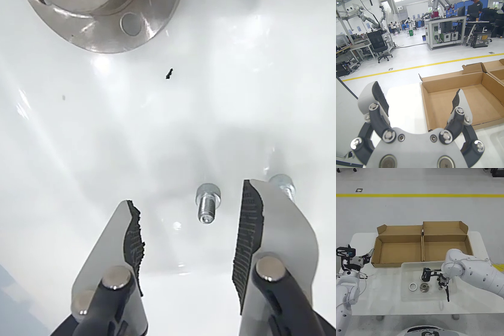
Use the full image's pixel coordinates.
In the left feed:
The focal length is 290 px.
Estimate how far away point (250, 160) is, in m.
0.134
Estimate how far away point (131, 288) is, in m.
0.084
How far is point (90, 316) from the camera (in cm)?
7.5
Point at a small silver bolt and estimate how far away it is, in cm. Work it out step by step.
Pixel: (206, 202)
Edges: (207, 183), (207, 223)
Size in the image = 223 − 183 = 40 px
Real size ≈ 2.0 cm
Depth = focal length × real size ÷ size in the image = 290 × 2.0 ÷ 40 = 14.5 cm
